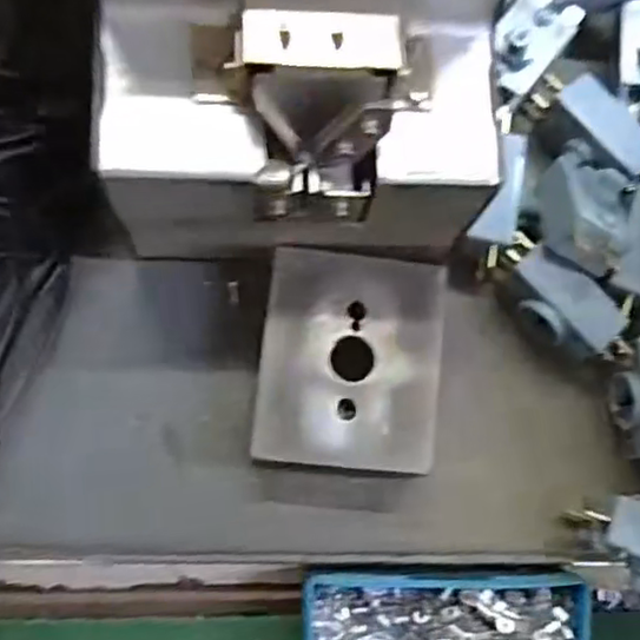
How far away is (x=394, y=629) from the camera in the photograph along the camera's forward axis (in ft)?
0.995

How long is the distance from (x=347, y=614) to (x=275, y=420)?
0.299 feet

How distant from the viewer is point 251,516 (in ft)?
0.965

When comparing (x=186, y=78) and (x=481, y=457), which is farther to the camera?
(x=481, y=457)

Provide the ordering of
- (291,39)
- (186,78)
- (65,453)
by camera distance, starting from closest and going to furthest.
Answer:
(291,39)
(186,78)
(65,453)

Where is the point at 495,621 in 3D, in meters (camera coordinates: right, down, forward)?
(0.071, 0.122, 0.293)

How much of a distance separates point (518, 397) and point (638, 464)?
56mm

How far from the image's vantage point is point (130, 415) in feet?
0.951

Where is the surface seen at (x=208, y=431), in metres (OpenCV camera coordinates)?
(-0.044, 0.044, 0.293)

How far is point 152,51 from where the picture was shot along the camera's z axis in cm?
24.0

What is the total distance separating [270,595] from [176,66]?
208 millimetres

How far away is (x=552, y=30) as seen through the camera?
315mm

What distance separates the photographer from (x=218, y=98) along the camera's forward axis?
0.237 metres

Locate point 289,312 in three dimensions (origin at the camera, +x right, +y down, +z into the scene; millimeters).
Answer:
(-11, -2, 279)

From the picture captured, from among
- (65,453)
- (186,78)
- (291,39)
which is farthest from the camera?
(65,453)

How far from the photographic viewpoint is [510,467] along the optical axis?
30.3cm

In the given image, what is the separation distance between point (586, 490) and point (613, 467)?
1.6 centimetres

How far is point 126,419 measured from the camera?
0.289m

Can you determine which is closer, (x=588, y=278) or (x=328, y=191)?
(x=328, y=191)

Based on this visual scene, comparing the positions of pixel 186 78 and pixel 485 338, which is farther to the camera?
pixel 485 338

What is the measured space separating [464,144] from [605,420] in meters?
0.137

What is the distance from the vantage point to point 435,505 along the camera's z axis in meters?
0.292

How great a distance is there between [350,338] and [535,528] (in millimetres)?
108
